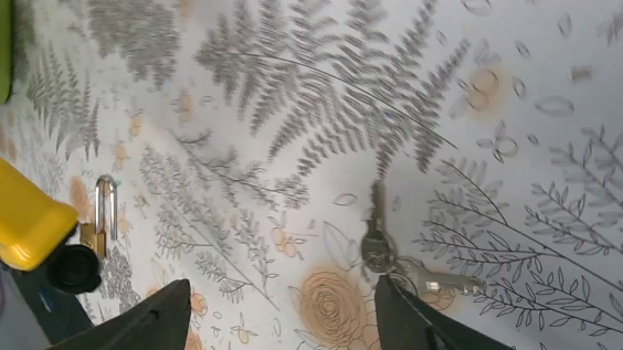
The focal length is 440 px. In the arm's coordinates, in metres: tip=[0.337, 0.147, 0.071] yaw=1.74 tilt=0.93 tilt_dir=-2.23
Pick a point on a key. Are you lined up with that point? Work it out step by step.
Key: pixel (379, 255)
Where the gripper would land, going straight down: (379, 251)
Offset right in the picture ≈ 0.000 m
Offset up in the picture ≈ -0.002 m
Picture right, in the arm's axes = (cos(yaw), sin(yaw)) = (cos(1.74), sin(1.74)) = (-0.168, 0.986)
Picture up, in the arm's axes = (-sin(yaw), cos(yaw)) = (-0.986, -0.168)
Move = offset right × picture right + offset up × picture up = 0.000 × (-0.168, 0.986) + (-0.002) × (-0.986, -0.168) = (0.002, 0.000) m
Goal = tip + move = (0.337, 0.147) + (0.002, 0.000) = (0.339, 0.147) m
Distance to move = √(0.002² + 0.000²) = 0.002 m
Lined up (within 0.02 m)? 0.002 < 0.02, so yes
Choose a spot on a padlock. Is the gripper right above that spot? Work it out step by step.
Padlock: pixel (92, 233)
Where the gripper would land, going straight down: (379, 251)
Offset right in the picture ≈ -0.277 m
Offset up in the picture ≈ -0.036 m, after correcting for the viewing angle (in raw pixels, the point is above the landing spot)
Picture right, in the arm's axes = (cos(yaw), sin(yaw)) = (cos(1.74), sin(1.74)) = (-0.168, 0.986)
Picture up, in the arm's axes = (-sin(yaw), cos(yaw)) = (-0.986, -0.168)
Move = offset right × picture right + offset up × picture up = -0.277 × (-0.168, 0.986) + (-0.036) × (-0.986, -0.168) = (0.082, -0.267) m
Goal = tip + move = (0.337, 0.147) + (0.082, -0.267) = (0.419, -0.120) m
Distance to move = √(0.082² + (-0.267)²) = 0.279 m
Lined up (within 0.02 m)? 0.279 ≥ 0.02, so no
